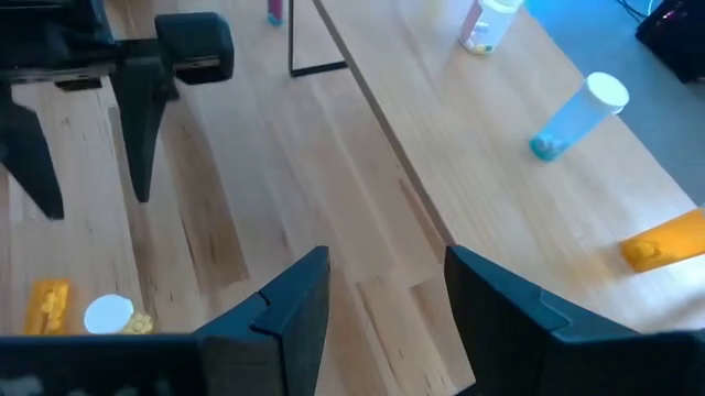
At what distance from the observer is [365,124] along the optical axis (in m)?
0.426

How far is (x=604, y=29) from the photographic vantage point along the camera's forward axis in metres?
2.159

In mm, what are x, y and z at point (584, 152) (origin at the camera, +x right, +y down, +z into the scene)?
(167, -35, 265)

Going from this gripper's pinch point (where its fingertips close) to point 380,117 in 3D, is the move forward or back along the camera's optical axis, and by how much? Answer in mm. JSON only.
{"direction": "forward", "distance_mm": 143}

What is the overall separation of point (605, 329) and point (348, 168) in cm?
34.3

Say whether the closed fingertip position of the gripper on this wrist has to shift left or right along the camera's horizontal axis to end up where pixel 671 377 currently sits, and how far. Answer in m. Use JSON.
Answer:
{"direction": "right", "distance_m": 0.023}

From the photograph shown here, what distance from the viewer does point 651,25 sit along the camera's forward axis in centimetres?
210.0

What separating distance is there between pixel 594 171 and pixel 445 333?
18.7 centimetres

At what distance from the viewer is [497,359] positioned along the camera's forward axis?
0.247ft

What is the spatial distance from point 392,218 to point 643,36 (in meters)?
2.651

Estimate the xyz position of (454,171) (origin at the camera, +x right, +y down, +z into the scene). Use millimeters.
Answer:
(62, -18, 237)

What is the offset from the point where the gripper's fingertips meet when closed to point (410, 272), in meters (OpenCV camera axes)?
(0.039, 0.054, 0.243)

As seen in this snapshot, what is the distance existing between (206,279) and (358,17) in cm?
25.9

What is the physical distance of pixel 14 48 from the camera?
17.7 cm

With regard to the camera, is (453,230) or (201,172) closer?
(453,230)

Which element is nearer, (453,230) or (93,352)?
(93,352)

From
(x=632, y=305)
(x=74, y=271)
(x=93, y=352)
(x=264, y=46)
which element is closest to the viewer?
(x=93, y=352)

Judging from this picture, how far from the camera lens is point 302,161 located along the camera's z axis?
387mm

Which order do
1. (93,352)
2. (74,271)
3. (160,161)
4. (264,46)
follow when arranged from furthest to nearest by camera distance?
(264,46) > (160,161) > (74,271) > (93,352)

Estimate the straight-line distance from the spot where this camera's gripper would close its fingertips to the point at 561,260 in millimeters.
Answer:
160

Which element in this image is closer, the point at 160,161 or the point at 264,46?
the point at 160,161

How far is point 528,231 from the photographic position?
0.225 meters

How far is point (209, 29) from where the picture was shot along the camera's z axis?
0.691 feet

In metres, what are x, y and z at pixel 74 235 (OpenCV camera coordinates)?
(-0.251, 0.033, 0.310)

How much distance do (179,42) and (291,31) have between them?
10.14 inches

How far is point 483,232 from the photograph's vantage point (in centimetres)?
21.9

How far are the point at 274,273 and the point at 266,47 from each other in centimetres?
29.4
